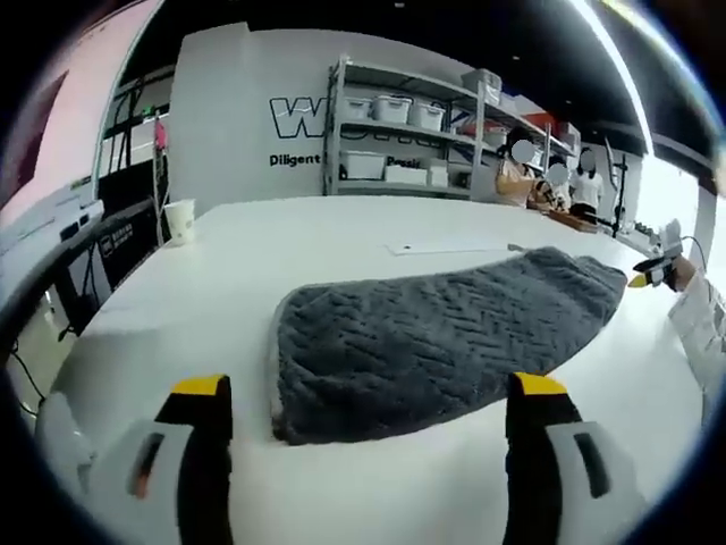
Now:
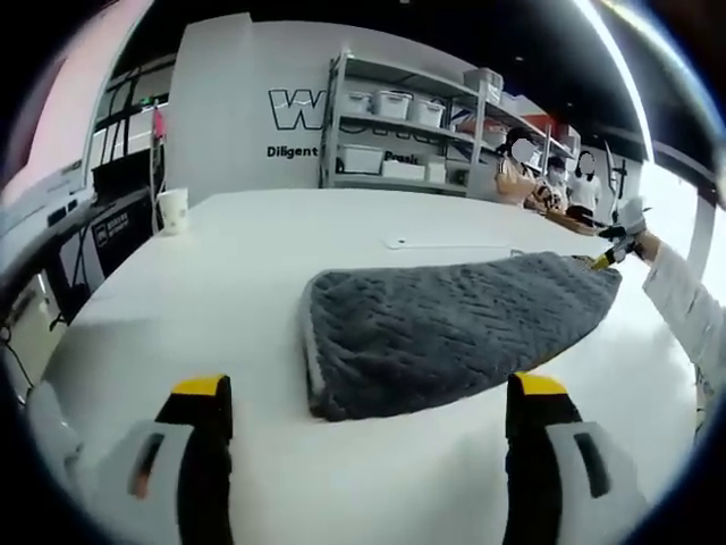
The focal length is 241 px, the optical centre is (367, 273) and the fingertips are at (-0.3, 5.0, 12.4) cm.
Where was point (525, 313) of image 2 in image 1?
[516, 326]
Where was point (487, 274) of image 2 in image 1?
[476, 282]
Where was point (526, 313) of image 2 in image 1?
[518, 326]
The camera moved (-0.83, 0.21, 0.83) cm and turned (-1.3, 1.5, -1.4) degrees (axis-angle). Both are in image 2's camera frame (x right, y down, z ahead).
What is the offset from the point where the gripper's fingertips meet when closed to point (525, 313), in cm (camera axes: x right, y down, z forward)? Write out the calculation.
Same point in image 1: (516, 326)
Lens distortion: too large to triangulate
Estimated depth ≈ 20.7 cm
Right of the camera ≈ 16.4 cm
Down from the camera ≈ 4.2 cm
Offset = (right, down, depth) − fingertips = (16.4, 4.2, 20.7) − (-0.3, 5.0, 12.4) = (16.7, -0.8, 8.3) cm
Would the fingertips close on that exact spot? no
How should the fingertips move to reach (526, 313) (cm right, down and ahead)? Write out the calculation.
Same point in image 1: (518, 326)
Lens distortion: too large to triangulate
Estimated depth ≈ 20.7 cm
Right of the camera ≈ 16.5 cm
Down from the camera ≈ 4.2 cm
Offset = (right, down, depth) − fingertips = (16.5, 4.2, 20.7) − (-0.3, 5.0, 12.4) = (16.8, -0.8, 8.3) cm
Would the fingertips close on that exact spot? no
